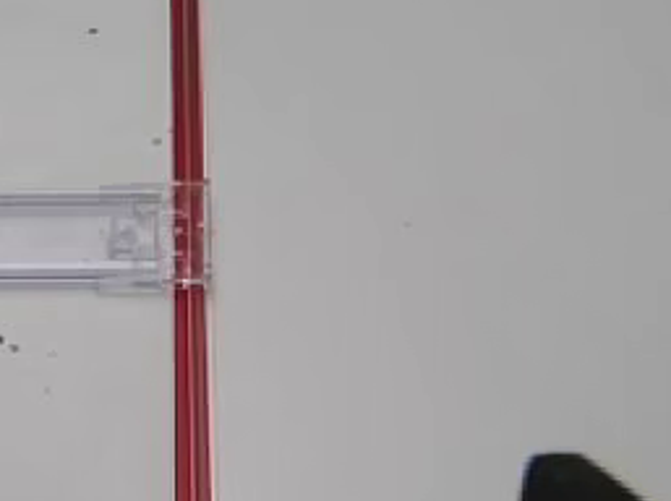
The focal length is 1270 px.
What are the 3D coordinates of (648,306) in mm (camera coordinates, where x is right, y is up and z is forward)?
(95, -17, 412)

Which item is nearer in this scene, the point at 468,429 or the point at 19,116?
the point at 468,429

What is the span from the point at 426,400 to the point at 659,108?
14.6 centimetres

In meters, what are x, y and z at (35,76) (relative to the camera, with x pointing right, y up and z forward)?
(-0.106, 0.062, 0.441)

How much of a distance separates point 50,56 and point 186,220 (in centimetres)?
8.8

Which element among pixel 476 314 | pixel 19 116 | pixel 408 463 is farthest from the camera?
pixel 19 116

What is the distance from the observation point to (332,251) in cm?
41.1

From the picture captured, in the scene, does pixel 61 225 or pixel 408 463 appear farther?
pixel 61 225

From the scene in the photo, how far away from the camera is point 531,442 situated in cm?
38.2

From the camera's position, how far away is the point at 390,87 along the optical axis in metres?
0.454

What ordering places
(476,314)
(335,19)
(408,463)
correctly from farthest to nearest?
(335,19), (476,314), (408,463)

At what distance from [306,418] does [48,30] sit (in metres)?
0.179

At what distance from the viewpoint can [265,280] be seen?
1.322 feet

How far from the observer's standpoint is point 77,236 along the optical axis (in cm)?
40.5

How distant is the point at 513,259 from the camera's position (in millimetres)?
417

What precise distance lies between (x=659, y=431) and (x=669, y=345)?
30mm

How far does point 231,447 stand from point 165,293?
2.18 inches

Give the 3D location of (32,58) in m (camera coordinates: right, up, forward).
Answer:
(-0.108, 0.069, 0.445)

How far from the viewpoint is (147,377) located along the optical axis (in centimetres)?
37.9

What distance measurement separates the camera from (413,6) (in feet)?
1.568

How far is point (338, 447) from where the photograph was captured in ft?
1.225

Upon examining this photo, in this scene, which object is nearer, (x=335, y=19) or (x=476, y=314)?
(x=476, y=314)

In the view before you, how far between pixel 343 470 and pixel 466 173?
118mm
